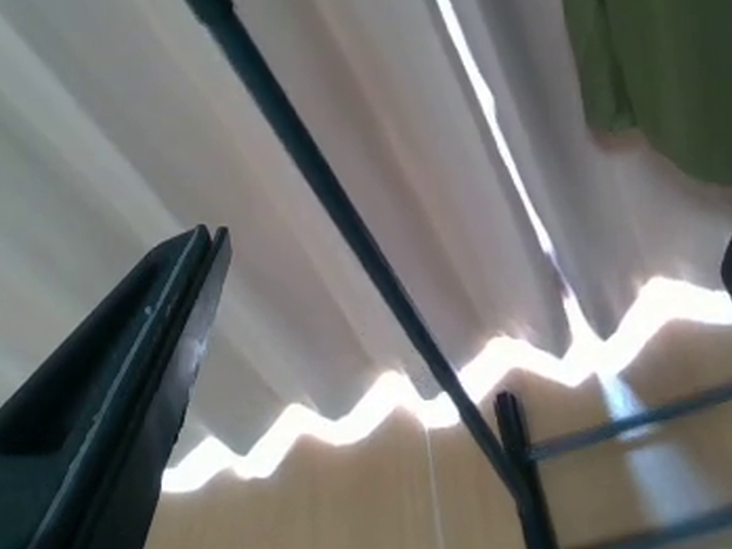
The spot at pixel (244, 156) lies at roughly 0.830 m from the camera.
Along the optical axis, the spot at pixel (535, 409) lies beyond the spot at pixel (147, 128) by 0.224 m.
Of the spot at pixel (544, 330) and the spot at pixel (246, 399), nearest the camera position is the spot at pixel (544, 330).
